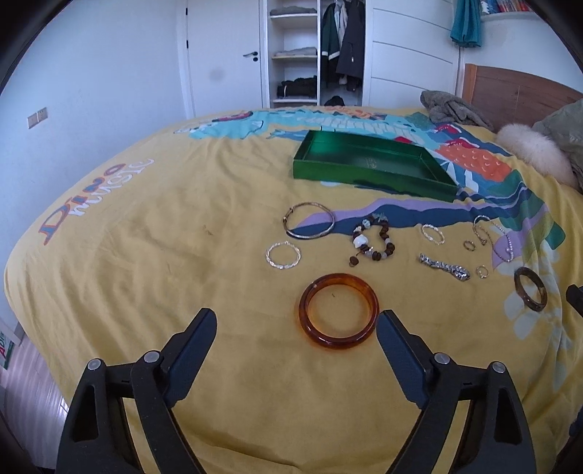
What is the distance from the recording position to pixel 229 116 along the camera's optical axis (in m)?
0.898

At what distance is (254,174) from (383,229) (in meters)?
0.253

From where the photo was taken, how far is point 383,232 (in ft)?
0.872

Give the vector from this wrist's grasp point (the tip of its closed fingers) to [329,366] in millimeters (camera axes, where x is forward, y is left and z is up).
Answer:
(34, -27, -61)

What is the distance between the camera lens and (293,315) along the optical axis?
0.200 meters

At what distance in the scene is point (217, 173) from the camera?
400 millimetres

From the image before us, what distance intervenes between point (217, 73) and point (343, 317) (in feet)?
8.406

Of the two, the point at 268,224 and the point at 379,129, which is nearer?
the point at 268,224

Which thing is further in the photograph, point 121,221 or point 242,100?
point 242,100

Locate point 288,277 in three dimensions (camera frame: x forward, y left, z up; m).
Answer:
(0.231, 0.009, -0.030)

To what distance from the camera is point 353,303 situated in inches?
8.09

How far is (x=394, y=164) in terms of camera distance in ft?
1.450

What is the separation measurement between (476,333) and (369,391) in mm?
126

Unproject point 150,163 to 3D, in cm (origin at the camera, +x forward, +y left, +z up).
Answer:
(49.5, 40.5, 23.5)

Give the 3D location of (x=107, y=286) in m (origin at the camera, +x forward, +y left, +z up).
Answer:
(0.200, 0.232, -0.046)

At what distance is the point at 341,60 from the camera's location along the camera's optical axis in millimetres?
1156

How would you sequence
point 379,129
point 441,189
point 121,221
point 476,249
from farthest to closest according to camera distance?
point 379,129 > point 441,189 > point 121,221 > point 476,249

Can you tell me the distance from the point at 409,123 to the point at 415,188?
716 mm

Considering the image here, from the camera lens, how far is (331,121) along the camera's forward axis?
698 mm

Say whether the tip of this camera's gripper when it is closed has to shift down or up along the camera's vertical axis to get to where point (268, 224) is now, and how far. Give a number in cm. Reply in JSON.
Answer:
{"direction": "up", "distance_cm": 6.6}

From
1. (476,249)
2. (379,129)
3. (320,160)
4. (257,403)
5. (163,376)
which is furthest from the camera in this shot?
(379,129)

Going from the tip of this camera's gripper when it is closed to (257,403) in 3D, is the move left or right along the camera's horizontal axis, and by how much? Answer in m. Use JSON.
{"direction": "left", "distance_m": 0.030}

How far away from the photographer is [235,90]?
6.042ft

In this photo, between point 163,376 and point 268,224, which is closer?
point 163,376

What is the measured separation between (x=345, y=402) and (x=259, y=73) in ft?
8.002

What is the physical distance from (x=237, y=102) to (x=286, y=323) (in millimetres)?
2435

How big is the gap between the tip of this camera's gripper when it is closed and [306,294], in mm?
80
